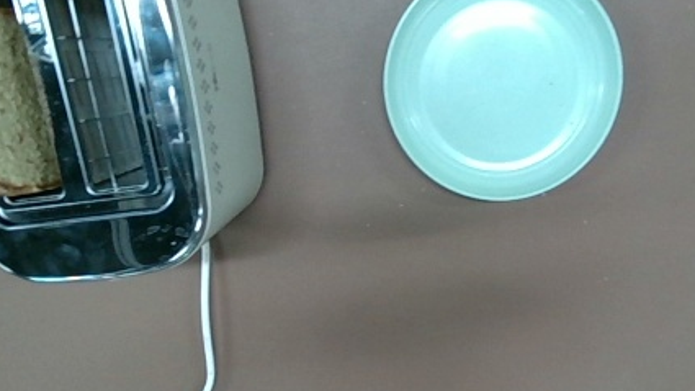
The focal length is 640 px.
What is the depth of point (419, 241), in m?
0.586
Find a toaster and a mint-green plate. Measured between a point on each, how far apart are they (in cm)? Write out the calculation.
Toaster: pixel (210, 44), depth ≈ 42.4 cm
Mint-green plate: pixel (504, 76), depth ≈ 54.4 cm
Difference in the image plane ≈ 21.4 cm
Depth difference = 54.4 - 42.4 = 12.0 cm
Total distance = sqrt(difference in the image plane^2 + depth difference^2) = sqrt(21.4^2 + 12.0^2) = 24.5 cm
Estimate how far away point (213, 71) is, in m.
0.425
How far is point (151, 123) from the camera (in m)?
0.376
